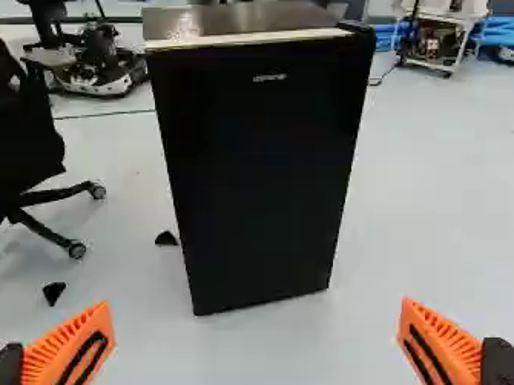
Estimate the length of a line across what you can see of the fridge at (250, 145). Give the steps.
True size ~ 44.7 cm
Endpoints: (165, 160), (359, 126)
Size in the image = sqrt((359 - 165)**2 + (160 - 126)**2) = 197 px
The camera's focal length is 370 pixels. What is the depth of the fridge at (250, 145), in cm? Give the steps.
Distance from the camera = focal length * true size / size in the image = 370 * 44.7 / 197 = 84.0 cm
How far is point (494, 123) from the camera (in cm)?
219.3
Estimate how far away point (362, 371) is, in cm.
101.9
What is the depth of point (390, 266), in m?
1.322
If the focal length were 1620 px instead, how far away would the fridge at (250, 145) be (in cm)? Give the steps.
Distance from the camera = focal length * true size / size in the image = 1620 * 44.7 / 197 = 367.6 cm
